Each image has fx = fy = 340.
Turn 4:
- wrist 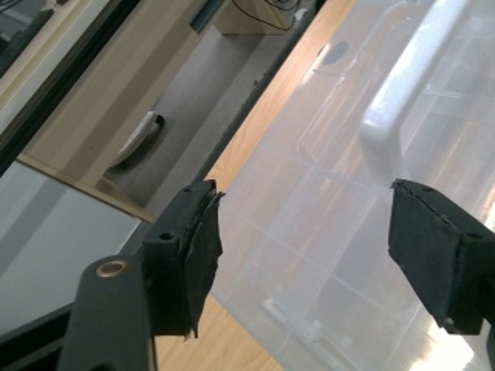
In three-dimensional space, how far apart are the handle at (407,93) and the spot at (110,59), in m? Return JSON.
{"value_m": 1.37}
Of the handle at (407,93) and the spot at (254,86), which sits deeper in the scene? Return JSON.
{"value": "spot at (254,86)"}
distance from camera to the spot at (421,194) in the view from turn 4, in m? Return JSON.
{"value_m": 0.09}
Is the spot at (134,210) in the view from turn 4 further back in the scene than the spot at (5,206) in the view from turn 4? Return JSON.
{"value": true}
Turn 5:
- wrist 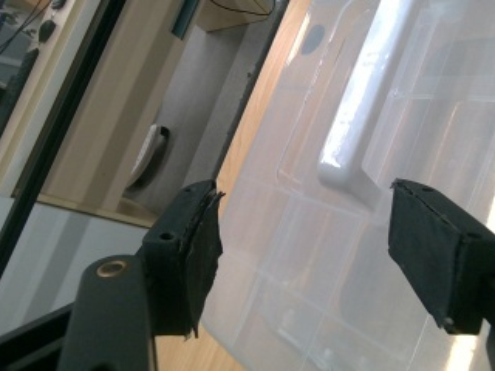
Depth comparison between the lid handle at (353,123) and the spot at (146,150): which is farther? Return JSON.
{"value": "spot at (146,150)"}
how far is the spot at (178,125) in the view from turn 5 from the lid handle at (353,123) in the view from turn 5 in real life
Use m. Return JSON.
{"value_m": 1.91}
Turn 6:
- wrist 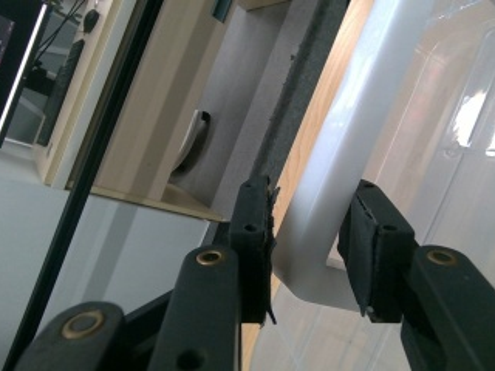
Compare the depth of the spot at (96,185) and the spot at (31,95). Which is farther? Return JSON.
{"value": "spot at (31,95)"}
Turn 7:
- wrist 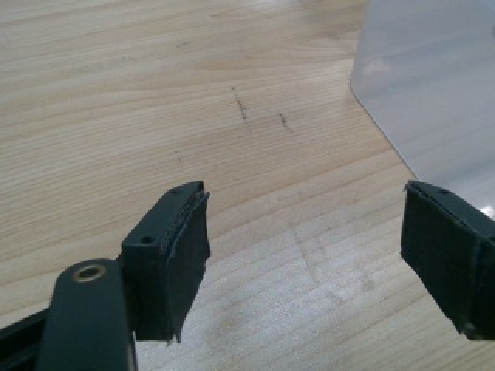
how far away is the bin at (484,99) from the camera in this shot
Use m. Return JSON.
{"value_m": 0.12}
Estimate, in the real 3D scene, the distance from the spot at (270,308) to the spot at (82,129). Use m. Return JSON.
{"value_m": 0.15}
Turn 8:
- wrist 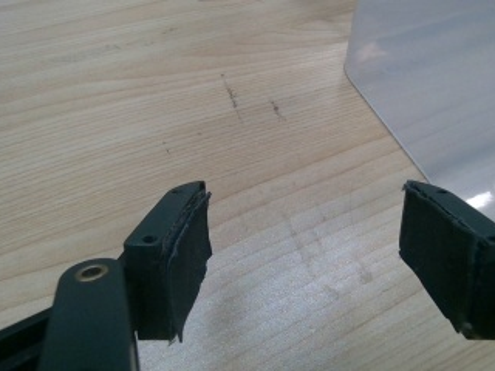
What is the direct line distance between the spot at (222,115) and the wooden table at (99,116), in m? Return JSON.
{"value_m": 0.07}
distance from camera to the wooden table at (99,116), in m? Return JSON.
{"value_m": 0.19}
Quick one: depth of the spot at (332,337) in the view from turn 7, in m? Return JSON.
{"value_m": 0.13}
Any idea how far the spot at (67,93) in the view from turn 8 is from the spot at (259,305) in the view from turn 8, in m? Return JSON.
{"value_m": 0.17}
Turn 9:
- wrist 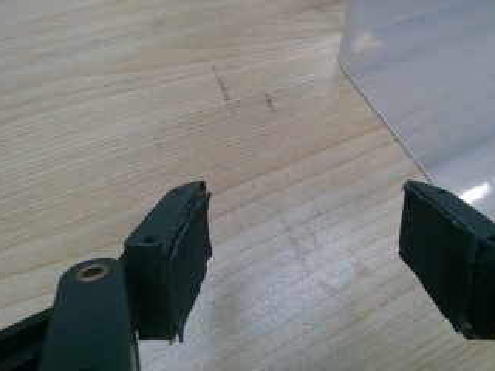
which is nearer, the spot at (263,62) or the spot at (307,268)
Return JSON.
{"value": "spot at (307,268)"}
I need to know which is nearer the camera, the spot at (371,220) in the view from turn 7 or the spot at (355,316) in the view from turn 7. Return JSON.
{"value": "spot at (355,316) in the view from turn 7"}
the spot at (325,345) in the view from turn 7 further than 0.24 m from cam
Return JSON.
{"value": false}
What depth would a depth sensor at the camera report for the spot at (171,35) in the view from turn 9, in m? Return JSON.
{"value_m": 0.22}
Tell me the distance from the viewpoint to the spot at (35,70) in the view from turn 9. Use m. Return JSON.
{"value_m": 0.21}
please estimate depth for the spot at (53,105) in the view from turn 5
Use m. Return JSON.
{"value_m": 1.18}
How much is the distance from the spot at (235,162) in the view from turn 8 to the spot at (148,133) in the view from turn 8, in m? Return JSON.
{"value_m": 0.05}
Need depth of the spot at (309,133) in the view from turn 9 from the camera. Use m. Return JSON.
{"value_m": 0.17}
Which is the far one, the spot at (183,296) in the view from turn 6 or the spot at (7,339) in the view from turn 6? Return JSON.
{"value": "spot at (7,339) in the view from turn 6"}
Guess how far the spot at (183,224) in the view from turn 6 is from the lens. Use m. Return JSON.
{"value_m": 1.48}
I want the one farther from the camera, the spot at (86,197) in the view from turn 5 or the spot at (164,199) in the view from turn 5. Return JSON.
{"value": "spot at (164,199) in the view from turn 5"}
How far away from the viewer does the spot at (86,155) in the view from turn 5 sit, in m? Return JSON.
{"value_m": 1.31}
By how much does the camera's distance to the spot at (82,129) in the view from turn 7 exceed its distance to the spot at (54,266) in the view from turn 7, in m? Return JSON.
{"value_m": 0.04}
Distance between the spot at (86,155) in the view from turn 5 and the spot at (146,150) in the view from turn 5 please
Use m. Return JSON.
{"value_m": 0.61}
